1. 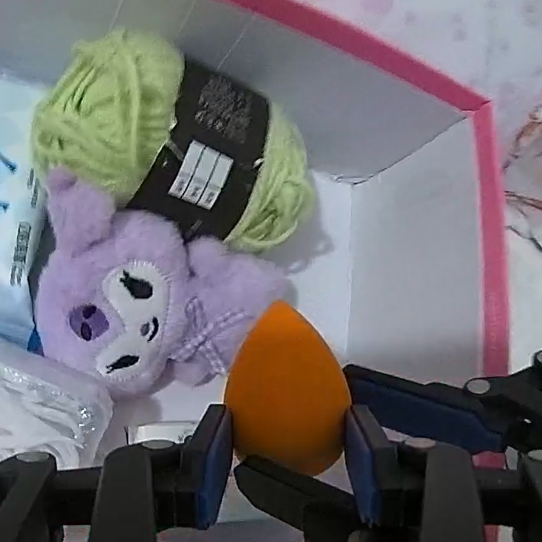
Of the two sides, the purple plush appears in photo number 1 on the left.
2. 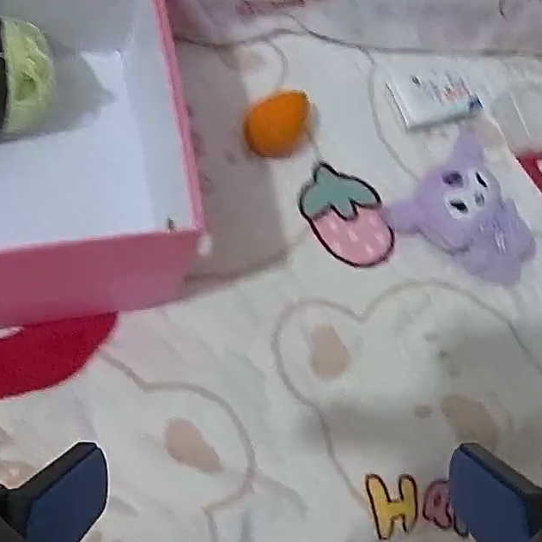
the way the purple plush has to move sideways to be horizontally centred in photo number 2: left.
